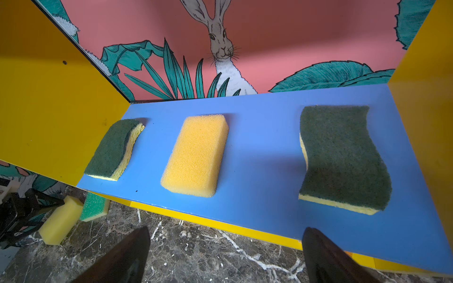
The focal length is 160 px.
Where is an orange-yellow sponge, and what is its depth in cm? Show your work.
Pixel: (196, 157)
Endpoints: (173, 148), (222, 159)
Size in the image = √((222 − 173)² + (159 − 148)²) = 50 px
True size ≈ 7.2 cm
Distance = focal length × true size / size in the image = 160 × 7.2 / 50 = 23.0 cm
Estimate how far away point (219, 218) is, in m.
0.189
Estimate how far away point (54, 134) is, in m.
0.268
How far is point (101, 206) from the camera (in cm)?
42.2
